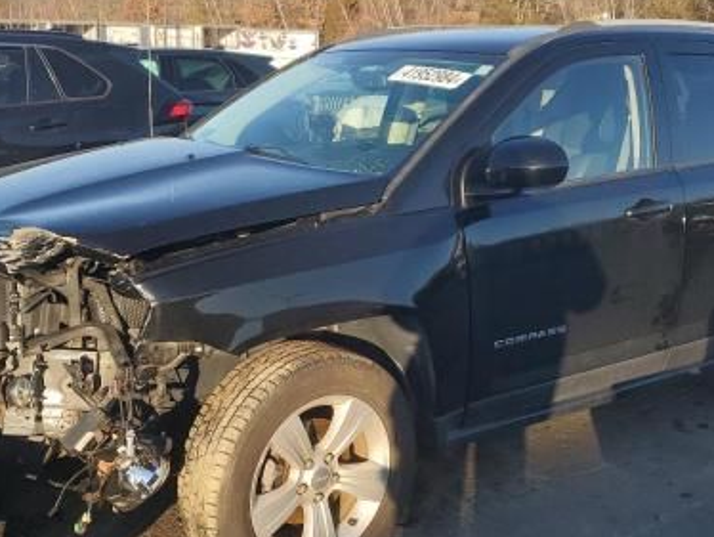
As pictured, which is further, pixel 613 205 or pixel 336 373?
pixel 613 205

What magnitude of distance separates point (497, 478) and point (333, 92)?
179 cm

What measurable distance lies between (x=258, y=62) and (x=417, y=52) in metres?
8.75

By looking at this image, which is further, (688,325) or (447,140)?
(688,325)

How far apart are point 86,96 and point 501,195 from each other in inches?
193

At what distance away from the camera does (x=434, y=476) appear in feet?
14.0

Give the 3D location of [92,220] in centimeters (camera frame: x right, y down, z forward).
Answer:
(-81, -15, 303)

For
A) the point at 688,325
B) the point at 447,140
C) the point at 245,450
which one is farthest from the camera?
the point at 688,325

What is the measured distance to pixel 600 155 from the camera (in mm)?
4096

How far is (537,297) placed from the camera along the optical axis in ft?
12.4

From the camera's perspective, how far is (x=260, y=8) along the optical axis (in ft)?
235

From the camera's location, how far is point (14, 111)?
24.0ft

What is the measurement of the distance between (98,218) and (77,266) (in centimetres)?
16

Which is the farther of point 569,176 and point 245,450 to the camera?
point 569,176

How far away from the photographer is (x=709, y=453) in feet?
15.2

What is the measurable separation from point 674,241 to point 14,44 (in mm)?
5343

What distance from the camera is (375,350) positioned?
340cm

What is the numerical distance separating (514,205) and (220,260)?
49.0 inches

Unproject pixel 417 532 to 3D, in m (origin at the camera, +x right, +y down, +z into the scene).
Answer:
(0.22, 0.98, 3.79)

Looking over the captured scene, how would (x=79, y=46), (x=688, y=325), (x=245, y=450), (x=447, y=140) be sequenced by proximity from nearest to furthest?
(x=245, y=450), (x=447, y=140), (x=688, y=325), (x=79, y=46)

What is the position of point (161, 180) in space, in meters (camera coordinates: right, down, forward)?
(-0.70, -0.31, 3.51)

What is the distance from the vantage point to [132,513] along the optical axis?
386 centimetres

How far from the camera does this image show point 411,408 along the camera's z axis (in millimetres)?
3470
